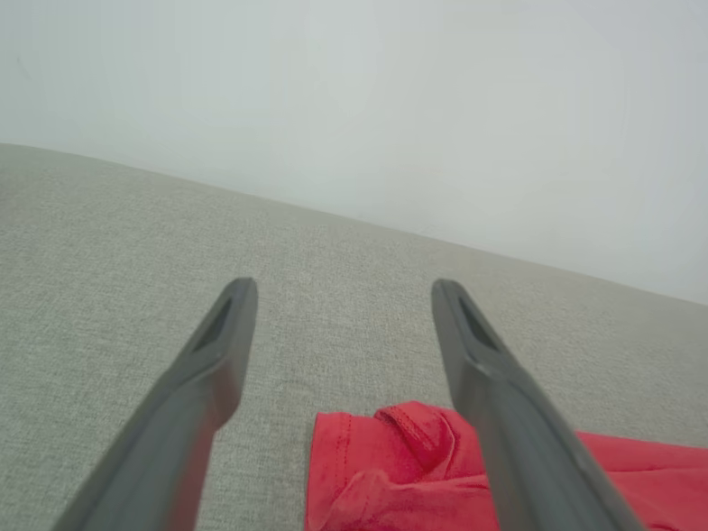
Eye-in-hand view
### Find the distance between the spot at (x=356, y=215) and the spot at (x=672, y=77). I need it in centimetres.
Roughly 44.9 centimetres in a straight line.

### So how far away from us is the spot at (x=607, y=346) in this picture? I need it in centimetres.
I'd estimate 36.9 centimetres.

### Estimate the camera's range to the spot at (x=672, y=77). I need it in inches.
Looks like 22.7 inches.

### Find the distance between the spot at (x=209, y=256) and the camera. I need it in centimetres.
About 30.8 centimetres.

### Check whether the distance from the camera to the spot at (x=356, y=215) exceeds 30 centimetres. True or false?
true

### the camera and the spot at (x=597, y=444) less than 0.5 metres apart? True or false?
true

